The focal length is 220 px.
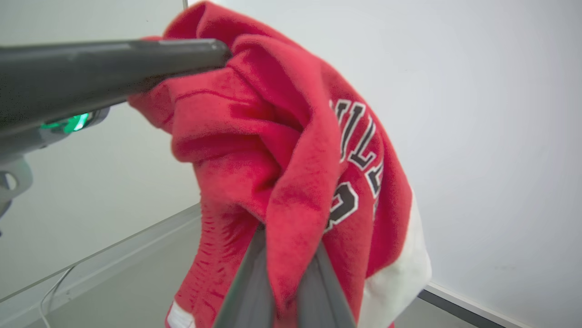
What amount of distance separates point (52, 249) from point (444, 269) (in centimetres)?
106.3

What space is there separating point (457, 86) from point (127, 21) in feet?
2.746

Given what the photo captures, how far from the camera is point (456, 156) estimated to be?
1.583 ft

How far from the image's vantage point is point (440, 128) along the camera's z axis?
1.587ft

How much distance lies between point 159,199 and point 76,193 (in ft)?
0.744

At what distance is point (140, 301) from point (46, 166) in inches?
17.91

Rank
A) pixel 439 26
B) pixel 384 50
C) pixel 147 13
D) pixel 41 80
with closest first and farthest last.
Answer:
pixel 41 80 < pixel 439 26 < pixel 384 50 < pixel 147 13

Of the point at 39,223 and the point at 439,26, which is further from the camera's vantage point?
the point at 39,223

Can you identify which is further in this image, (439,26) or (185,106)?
(439,26)

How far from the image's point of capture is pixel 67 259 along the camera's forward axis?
604 millimetres

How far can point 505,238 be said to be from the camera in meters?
0.470

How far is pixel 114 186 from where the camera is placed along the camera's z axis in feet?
2.154

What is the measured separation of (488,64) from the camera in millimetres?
395

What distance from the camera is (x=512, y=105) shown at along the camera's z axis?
39.2 centimetres

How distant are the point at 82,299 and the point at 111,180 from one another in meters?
0.347

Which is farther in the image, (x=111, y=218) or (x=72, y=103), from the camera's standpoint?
(x=111, y=218)

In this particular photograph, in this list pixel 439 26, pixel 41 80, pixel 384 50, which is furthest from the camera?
pixel 384 50

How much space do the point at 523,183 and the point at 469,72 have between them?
0.821 feet

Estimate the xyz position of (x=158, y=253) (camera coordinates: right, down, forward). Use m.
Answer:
(-0.492, 0.277, 0.840)

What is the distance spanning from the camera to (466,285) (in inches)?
22.05

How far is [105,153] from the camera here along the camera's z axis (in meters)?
0.623

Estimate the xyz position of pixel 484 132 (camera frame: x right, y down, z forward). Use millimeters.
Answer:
(405, -100, 435)

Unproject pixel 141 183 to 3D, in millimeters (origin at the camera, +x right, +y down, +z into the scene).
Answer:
(-474, 7, 713)
